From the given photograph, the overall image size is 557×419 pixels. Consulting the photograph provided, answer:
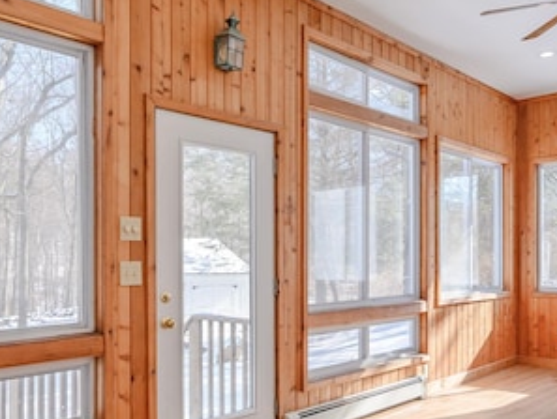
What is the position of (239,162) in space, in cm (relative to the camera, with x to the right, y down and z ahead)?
(-23, -28, 379)

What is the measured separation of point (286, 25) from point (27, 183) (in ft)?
6.82

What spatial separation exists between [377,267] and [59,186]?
268 cm

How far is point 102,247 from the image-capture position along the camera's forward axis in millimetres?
3075

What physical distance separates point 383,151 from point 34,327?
3119 mm

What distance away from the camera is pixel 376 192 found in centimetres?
489

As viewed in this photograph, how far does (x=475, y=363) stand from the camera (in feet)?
19.1

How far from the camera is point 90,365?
305 cm

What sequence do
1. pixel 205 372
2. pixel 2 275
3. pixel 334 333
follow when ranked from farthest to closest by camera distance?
1. pixel 334 333
2. pixel 205 372
3. pixel 2 275

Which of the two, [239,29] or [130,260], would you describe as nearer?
[130,260]

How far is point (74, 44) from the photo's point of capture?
3.14 metres

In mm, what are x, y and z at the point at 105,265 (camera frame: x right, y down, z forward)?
(-857, 292, 3070)

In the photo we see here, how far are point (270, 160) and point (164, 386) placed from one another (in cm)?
157

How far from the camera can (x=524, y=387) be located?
5.34 m

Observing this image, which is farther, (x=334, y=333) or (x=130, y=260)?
(x=334, y=333)

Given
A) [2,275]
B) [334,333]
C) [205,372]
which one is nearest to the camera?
[2,275]

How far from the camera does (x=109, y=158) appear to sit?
312cm

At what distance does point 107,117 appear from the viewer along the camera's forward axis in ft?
10.3

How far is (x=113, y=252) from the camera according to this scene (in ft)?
10.2

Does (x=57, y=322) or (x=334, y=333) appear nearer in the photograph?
(x=57, y=322)

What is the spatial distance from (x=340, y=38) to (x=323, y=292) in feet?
6.23

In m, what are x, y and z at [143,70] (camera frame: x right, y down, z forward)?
(-0.70, -0.72, 3.33)

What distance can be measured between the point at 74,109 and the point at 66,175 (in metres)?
0.33
